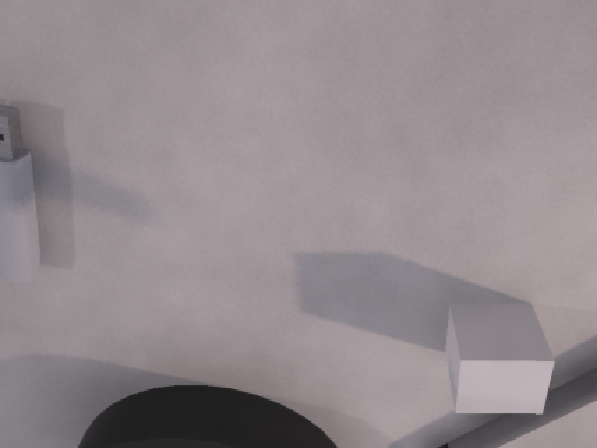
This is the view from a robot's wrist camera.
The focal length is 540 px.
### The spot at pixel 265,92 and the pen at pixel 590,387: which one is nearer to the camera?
The spot at pixel 265,92

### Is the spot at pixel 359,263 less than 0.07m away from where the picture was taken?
No

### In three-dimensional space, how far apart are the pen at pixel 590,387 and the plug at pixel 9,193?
About 0.186m

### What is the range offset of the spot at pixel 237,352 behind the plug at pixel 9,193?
About 0.035m

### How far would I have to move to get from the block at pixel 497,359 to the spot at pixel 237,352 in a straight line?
About 0.089m

